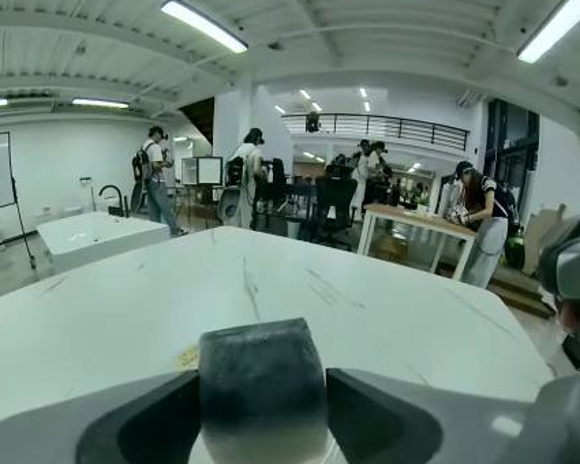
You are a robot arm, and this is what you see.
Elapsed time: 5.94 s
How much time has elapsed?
5.94 s
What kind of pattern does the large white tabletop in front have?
It has thin grey, marble-like veins running across a white surface.
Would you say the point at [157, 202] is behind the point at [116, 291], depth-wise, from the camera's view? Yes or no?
yes
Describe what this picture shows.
A wide-angle view over a white marbled tabletop, with part of a gripper in the foreground and several people standing around tables in a large, bright indoor space.
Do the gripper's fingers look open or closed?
It is hard to tell for sure, because the gripper's parts are blurry and only partly visible at the bottom of the photo.
